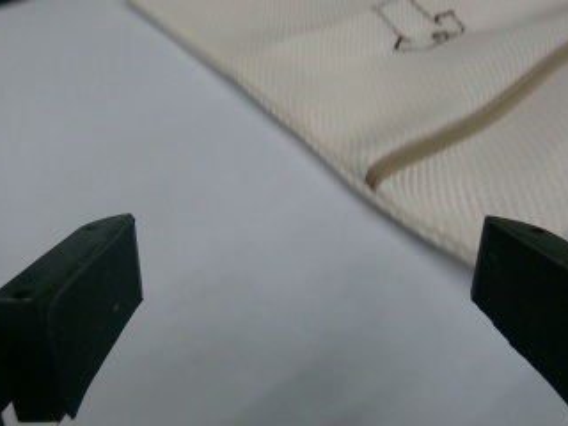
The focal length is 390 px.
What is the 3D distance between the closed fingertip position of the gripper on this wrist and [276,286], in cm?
4.3

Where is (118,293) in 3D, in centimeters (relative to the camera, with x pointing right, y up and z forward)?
(-3.6, -1.7, 8.1)

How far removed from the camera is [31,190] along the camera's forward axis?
18.9cm

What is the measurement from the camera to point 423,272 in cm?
14.9

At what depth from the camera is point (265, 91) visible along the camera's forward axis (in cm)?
21.9

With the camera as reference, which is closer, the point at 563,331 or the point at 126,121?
the point at 563,331

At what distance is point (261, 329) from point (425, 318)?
0.192ft

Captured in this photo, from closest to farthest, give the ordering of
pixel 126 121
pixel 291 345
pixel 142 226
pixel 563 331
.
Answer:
pixel 563 331 → pixel 291 345 → pixel 142 226 → pixel 126 121

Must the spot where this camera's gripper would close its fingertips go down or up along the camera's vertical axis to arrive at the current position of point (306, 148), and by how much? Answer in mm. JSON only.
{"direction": "up", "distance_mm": 40}

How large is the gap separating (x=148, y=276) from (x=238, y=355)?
51 mm

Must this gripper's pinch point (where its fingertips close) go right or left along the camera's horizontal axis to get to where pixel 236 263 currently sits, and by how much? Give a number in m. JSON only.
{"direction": "left", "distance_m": 0.025}

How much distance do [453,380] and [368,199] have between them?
0.078 meters

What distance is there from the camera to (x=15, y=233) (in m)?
0.174

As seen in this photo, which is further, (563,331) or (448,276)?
(448,276)

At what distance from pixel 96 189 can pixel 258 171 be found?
0.081 metres

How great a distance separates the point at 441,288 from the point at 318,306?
0.151 feet

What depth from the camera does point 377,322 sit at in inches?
5.46

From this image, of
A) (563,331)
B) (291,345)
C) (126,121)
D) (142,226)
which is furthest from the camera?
(126,121)

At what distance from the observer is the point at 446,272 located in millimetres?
149

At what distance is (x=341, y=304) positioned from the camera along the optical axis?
143 mm

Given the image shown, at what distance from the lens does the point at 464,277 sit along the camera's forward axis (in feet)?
0.483

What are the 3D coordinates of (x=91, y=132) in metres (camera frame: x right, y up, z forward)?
(-0.109, 0.046, 0.213)

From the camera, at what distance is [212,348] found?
0.138 m

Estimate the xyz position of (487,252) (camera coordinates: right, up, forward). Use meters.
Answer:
(0.047, -0.009, 0.090)

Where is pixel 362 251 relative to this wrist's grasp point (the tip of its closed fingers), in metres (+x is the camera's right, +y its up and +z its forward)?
(0.026, -0.008, 0.043)

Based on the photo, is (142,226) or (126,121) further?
(126,121)

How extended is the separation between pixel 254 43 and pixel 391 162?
0.128 m
